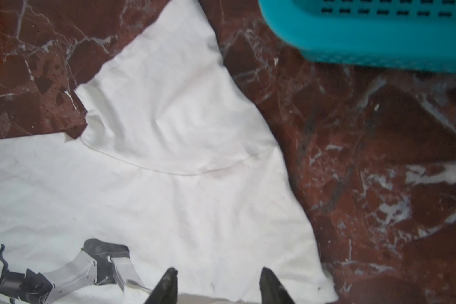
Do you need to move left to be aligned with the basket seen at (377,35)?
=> No
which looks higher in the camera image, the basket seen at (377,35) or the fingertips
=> The basket seen at (377,35)
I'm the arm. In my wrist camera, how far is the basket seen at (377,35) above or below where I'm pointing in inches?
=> up: 3.9
